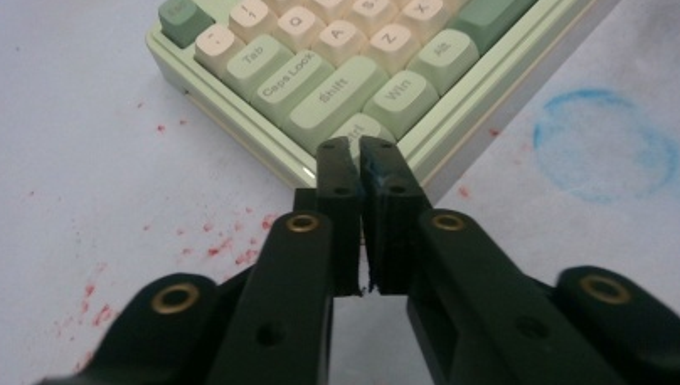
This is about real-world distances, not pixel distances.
d(the spot at (381, 73), the spot at (600, 323)) = 103 millimeters
d(the spot at (529, 66), the spot at (440, 187)) = 65 millimeters
d(the spot at (243, 200), the spot at (445, 61)) = 95 millimeters
camera distance the spot at (243, 200) minus the spot at (445, 61) = 25 millimeters
the spot at (600, 323) depth estimate = 55 millimeters
distance from camera to the spot at (172, 246) = 149 millimeters
depth reading for the spot at (529, 66) = 149 millimeters
sensor-to-spot at (440, 187) distance = 138 millimeters
